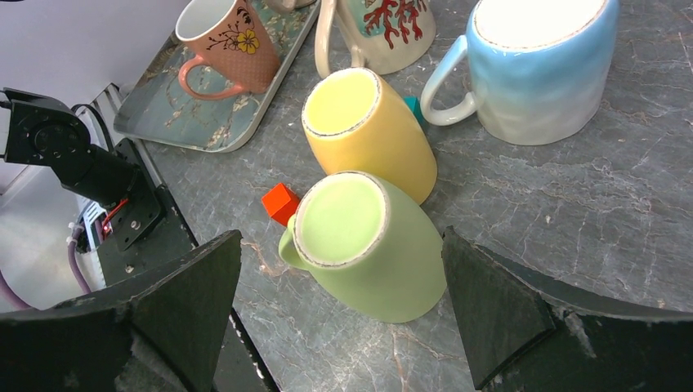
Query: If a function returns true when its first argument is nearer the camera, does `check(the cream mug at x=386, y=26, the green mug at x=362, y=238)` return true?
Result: no
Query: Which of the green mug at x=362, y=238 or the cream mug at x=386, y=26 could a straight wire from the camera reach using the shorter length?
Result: the green mug
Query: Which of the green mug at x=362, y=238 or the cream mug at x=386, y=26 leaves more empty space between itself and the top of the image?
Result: the green mug
